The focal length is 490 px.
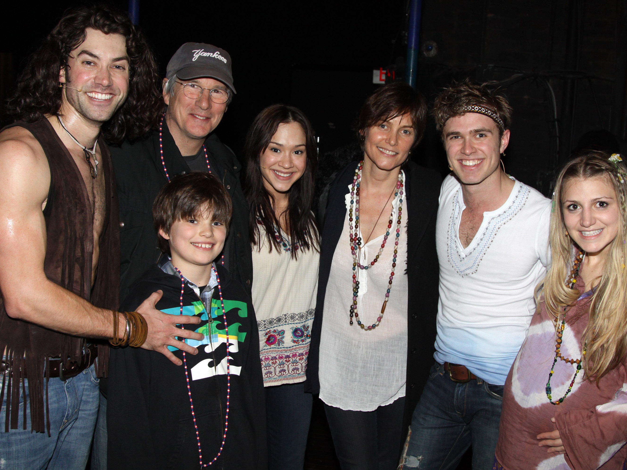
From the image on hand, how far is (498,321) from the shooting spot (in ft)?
6.65

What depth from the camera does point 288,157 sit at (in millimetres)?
2376

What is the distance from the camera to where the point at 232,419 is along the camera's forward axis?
191 cm

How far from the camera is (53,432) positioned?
1754 millimetres

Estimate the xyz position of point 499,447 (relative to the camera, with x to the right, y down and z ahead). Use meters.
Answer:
(0.73, 0.84, 1.90)

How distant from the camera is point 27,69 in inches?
71.8

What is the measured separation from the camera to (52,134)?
5.65ft

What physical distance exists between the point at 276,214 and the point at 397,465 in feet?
4.49

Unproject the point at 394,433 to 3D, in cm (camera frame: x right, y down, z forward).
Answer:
(40, 97, 236)

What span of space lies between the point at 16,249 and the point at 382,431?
1.77m

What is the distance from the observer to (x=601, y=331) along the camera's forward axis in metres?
1.62

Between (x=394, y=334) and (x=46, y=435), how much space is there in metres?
1.47

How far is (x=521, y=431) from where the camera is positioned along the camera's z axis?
1.79 meters

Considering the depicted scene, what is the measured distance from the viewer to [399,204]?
2421 millimetres

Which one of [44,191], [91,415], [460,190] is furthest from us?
[460,190]

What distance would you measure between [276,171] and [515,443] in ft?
5.09

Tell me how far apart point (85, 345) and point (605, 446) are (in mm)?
1866

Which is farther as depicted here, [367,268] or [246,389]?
[367,268]

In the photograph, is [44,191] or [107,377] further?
[107,377]

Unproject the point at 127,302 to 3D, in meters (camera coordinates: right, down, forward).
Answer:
(-0.72, 0.26, 1.89)

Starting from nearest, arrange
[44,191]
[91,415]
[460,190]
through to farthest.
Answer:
[44,191] < [91,415] < [460,190]

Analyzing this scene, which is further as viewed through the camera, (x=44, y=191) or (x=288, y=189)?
(x=288, y=189)

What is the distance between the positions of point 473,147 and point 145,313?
1518 millimetres
